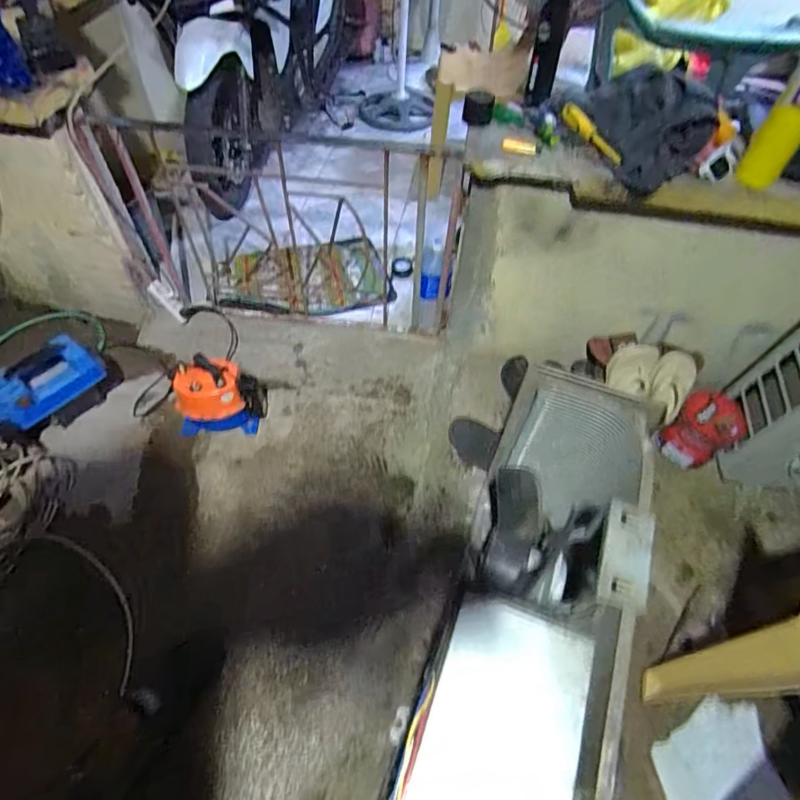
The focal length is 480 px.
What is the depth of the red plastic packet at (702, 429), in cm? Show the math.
Opposite edges: (660, 451), (739, 404)
Real size across the view ≈ 23.7 cm
Apparent size = sqrt((739 - 660)^2 + (451 - 404)^2) = 92 px
Distance = focal length * real size / apparent size = 480 * 23.7 / 92 = 123.7 cm
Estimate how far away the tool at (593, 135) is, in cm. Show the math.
Opposite edges: (562, 106), (620, 164)
Real size across the view ≈ 16.5 cm
Apparent size = sqrt((620 - 562)^2 + (164 - 106)^2) = 82 px
Distance = focal length * real size / apparent size = 480 * 16.5 / 82 = 96.6 cm
